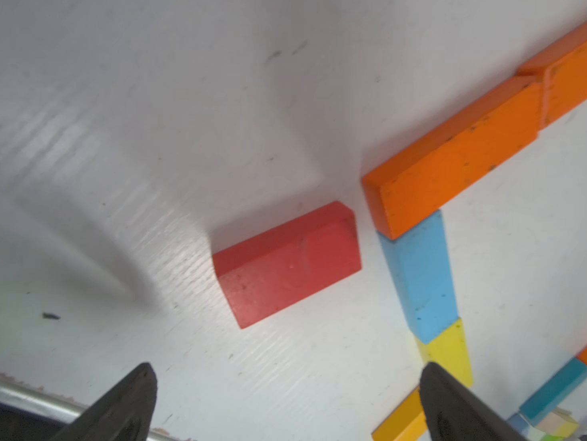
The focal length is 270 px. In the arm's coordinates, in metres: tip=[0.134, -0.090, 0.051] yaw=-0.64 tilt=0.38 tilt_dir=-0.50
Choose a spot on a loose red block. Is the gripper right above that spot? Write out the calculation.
Loose red block: at (289, 264)
Spot straight below the gripper: (255, 319)
Offset right in the picture ~ 0.015 m
Offset up in the picture ~ 0.024 m
Picture right, in the arm's axes = (cos(yaw), sin(yaw)) = (cos(-0.64), sin(-0.64)) = (0.802, -0.597)
Picture up, in the arm's axes = (-sin(yaw), cos(yaw)) = (0.597, 0.802)
Move = offset right * picture right + offset up * picture up = 0.015 * (0.802, -0.597) + 0.024 * (0.597, 0.802) = (0.026, 0.010) m
Target = tip + move = (0.134, -0.090) + (0.026, 0.010) = (0.160, -0.080) m
Distance to move = sqrt(0.026**2 + 0.010**2) = 0.028 m
Lined up (within 0.02 m)? 0.028 >= 0.02, so no
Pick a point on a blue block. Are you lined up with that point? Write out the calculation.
Blue block: at (418, 276)
Spot straight below the gripper: (255, 319)
Offset right in the picture ~ 0.089 m
Offset up in the picture ~ 0.000 m
Picture right, in the arm's axes = (cos(yaw), sin(yaw)) = (cos(-0.64), sin(-0.64)) = (0.802, -0.597)
Picture up, in the arm's axes = (-sin(yaw), cos(yaw)) = (0.597, 0.802)
Move = offset right * picture right + offset up * picture up = 0.089 * (0.802, -0.597) + 0.000 * (0.597, 0.802) = (0.071, -0.053) m
Target = tip + move = (0.134, -0.090) + (0.071, -0.053) = (0.205, -0.143) m
Distance to move = sqrt(0.071**2 + (-0.053)**2) = 0.089 m
Lined up (within 0.02 m)? 0.089 >= 0.02, so no
